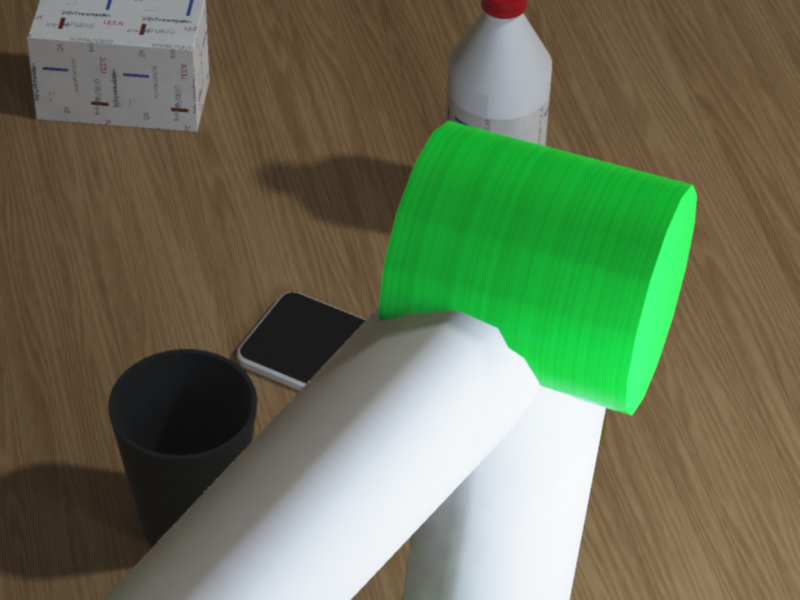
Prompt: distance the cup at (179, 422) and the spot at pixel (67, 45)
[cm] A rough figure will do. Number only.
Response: 36

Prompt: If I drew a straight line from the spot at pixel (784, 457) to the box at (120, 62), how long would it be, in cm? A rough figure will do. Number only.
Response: 55

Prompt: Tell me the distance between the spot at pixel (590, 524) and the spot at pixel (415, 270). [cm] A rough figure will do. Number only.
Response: 49

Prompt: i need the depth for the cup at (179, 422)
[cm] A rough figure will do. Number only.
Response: 143

